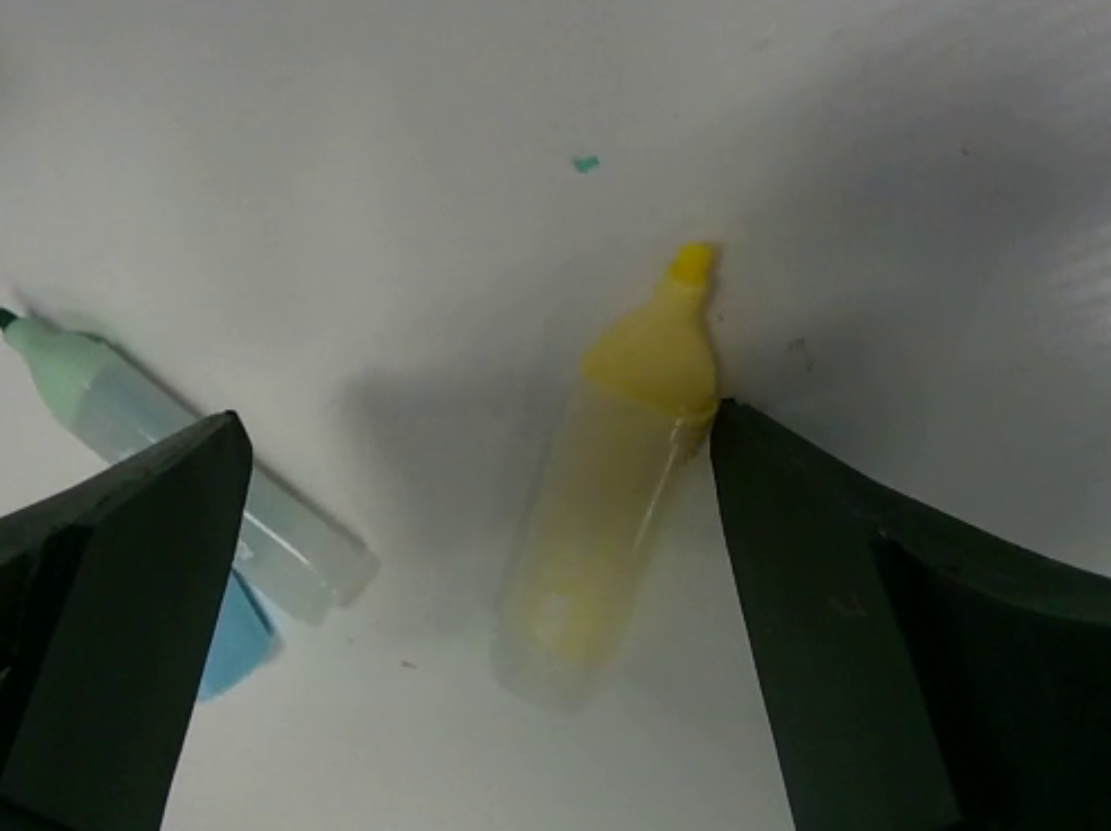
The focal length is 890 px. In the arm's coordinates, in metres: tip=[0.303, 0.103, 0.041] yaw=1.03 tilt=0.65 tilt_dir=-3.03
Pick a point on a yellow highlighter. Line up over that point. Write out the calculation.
Yellow highlighter: pixel (645, 404)
Where the gripper would land: (524, 385)
Error right in the picture ≈ 0.024 m
Error up in the picture ≈ 0.001 m
Picture right, in the arm's axes = (cos(yaw), sin(yaw)) = (cos(1.03), sin(1.03)) = (0.515, 0.857)
Picture up, in the arm's axes = (-sin(yaw), cos(yaw)) = (-0.857, 0.515)
Move = error right × picture right + error up × picture up = 0.024 × (0.515, 0.857) + 0.001 × (-0.857, 0.515) = (0.012, 0.021) m
New position = tip + move = (0.303, 0.103) + (0.012, 0.021) = (0.315, 0.124) m
Distance to move = √(0.012² + 0.021²) = 0.024 m
Lined up before moving (within 0.02 m)? 0.024 ≥ 0.02, so no
